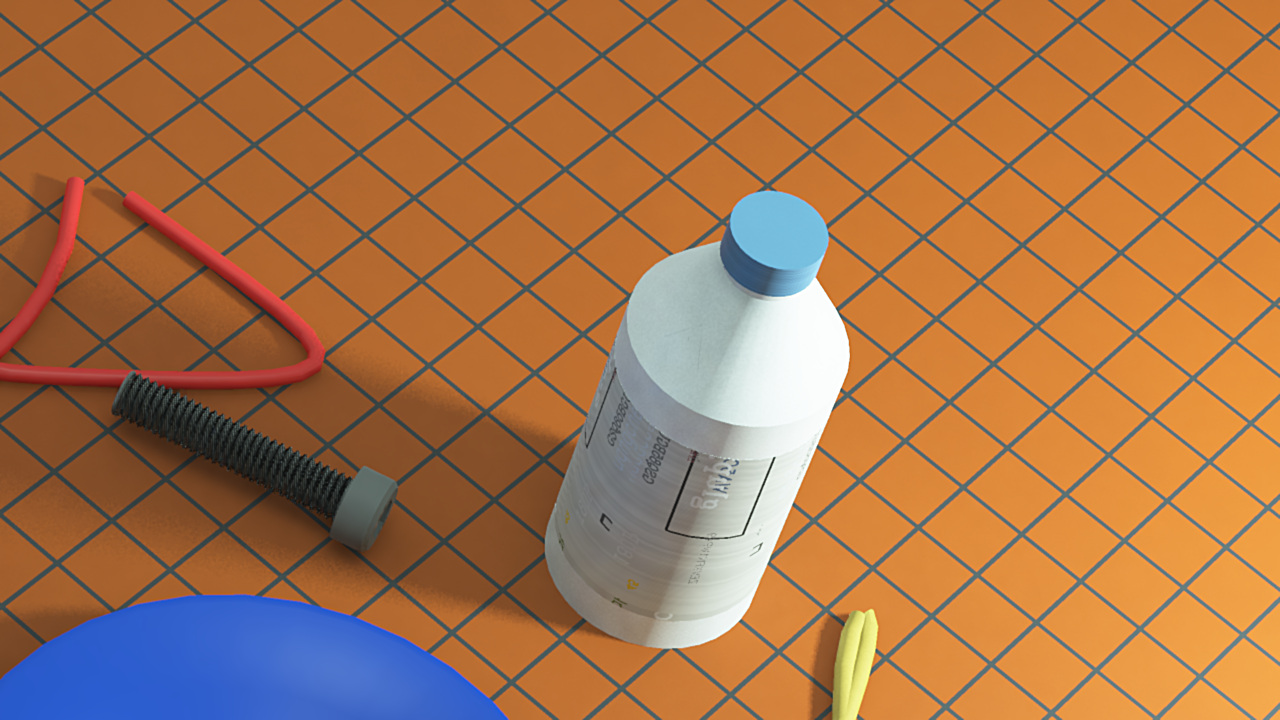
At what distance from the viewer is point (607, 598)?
1713 mm

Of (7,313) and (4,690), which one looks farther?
(7,313)

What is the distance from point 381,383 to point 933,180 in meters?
0.23

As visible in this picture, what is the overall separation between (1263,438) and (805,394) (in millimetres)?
253

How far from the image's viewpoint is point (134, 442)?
172.9cm

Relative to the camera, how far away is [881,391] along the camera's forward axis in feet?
5.95

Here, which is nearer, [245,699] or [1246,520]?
[245,699]

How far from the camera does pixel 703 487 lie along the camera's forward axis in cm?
166.1

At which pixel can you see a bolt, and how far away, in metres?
[262,460], 1.714 metres

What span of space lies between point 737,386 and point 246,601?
0.551ft

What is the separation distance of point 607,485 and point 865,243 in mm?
205

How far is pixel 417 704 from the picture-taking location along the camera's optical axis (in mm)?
1671

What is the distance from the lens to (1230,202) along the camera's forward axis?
1.90 metres

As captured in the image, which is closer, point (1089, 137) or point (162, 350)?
point (162, 350)

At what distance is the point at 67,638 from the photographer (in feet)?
5.41

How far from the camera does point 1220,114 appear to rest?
192.8cm

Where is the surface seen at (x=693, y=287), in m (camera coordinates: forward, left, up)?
(1.637, -0.016, 0.022)

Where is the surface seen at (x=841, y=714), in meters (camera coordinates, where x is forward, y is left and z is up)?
(1.718, -0.063, -0.111)
